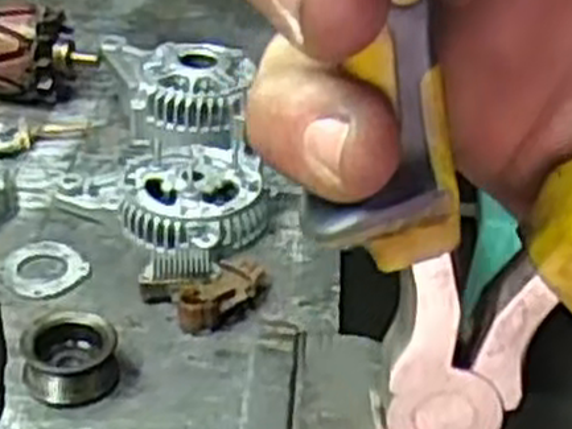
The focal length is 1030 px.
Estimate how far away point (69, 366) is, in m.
0.65
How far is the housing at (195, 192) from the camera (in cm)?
83.1
